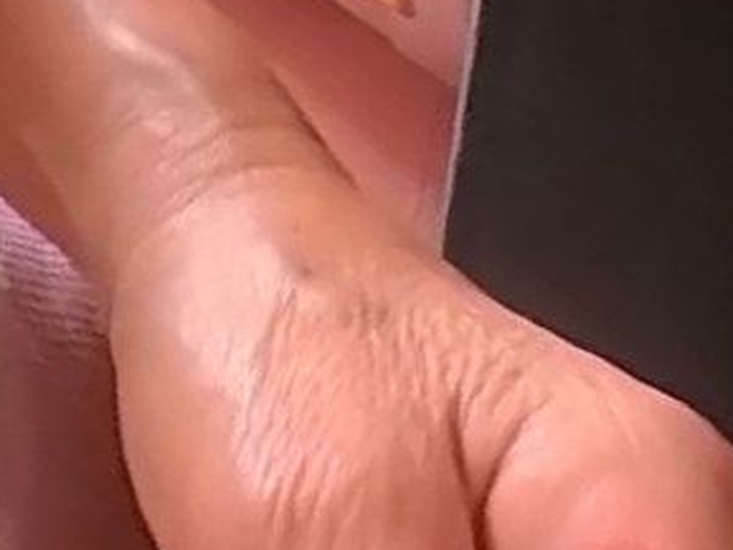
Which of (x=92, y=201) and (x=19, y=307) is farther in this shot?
(x=19, y=307)

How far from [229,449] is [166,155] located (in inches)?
2.15

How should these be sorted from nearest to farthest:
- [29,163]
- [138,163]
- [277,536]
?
[277,536], [138,163], [29,163]

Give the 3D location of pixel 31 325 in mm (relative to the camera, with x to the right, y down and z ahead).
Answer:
(-76, 11, 353)

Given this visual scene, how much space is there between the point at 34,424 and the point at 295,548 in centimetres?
18.2

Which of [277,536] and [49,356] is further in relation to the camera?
[49,356]

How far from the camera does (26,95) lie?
0.232m

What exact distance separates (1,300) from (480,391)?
0.205 meters

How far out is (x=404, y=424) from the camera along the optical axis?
0.163 m

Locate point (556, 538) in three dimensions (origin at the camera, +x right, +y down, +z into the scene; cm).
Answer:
(2.0, 2.7, 15.8)

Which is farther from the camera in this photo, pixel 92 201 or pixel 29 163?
pixel 29 163

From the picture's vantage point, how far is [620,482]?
159 mm

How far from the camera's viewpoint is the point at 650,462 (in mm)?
159

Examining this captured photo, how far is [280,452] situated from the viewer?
163 mm

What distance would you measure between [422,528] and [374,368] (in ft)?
0.068

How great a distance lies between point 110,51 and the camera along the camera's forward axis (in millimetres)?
217

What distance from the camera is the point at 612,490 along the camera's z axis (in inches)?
6.23

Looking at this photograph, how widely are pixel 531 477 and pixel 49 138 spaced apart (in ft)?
0.331

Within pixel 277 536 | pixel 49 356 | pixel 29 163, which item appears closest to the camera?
pixel 277 536

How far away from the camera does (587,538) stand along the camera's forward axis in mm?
158

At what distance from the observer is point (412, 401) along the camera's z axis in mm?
166

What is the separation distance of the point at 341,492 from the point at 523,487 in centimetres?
2.0

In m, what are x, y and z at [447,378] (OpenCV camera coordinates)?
(0.009, 0.011, 0.168)
